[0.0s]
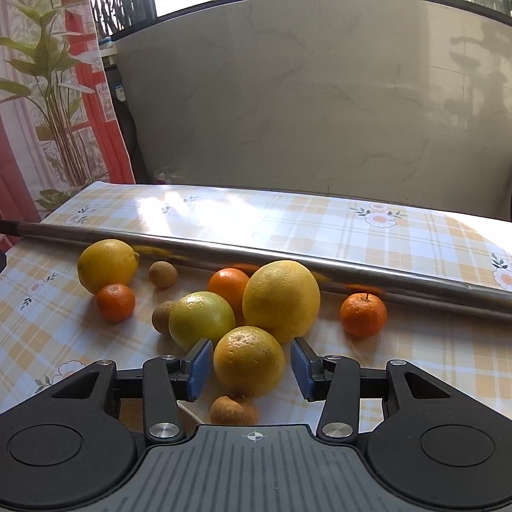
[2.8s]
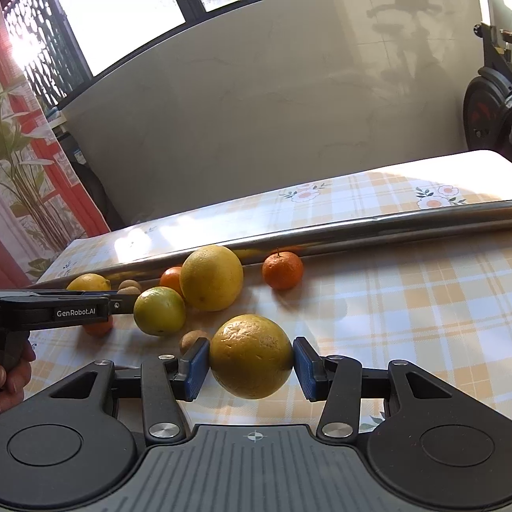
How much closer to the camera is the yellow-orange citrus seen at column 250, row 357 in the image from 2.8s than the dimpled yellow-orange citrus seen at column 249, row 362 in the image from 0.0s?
48 mm
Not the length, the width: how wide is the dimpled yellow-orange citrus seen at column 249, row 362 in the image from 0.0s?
45 mm
